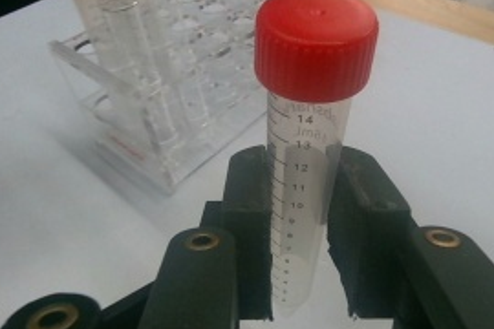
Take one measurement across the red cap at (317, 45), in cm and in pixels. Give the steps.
True size ≈ 1.7 cm
Edges: (257, 45), (374, 45)
Size in pixels = 374 - 257 = 117 px
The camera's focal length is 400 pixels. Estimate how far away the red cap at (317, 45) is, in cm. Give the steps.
Depth = focal length × true size / size in pixels = 400 × 1.7 / 117 = 5.8 cm
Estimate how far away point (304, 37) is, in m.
0.053
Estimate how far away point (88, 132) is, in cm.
27.6
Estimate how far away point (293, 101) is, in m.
0.061
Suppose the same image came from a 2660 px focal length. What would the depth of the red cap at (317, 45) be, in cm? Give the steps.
Depth = focal length × true size / size in pixels = 2660 × 1.7 / 117 = 38.6 cm
